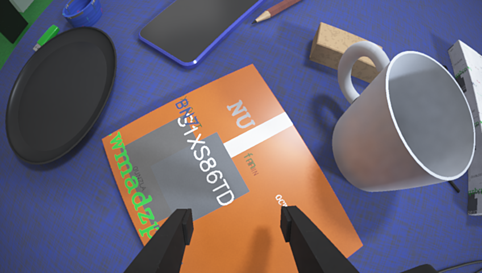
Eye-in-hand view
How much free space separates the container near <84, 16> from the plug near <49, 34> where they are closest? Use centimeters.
2.0 centimetres.
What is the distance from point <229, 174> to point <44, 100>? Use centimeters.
19.1 centimetres.
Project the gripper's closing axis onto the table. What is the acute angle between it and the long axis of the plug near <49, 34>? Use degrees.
57°.
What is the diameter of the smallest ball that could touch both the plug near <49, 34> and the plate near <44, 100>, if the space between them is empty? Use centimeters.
0.7 centimetres.
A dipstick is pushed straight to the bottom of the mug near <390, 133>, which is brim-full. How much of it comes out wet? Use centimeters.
7.5 centimetres.
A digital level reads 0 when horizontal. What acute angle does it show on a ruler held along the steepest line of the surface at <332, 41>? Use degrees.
0°.
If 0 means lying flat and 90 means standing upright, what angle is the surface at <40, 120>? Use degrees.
0°.
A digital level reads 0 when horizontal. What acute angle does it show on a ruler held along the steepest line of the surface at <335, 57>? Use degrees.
90°.
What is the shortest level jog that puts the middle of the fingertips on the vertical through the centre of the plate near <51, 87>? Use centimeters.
19.7 centimetres.
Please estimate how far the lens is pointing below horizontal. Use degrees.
72°.
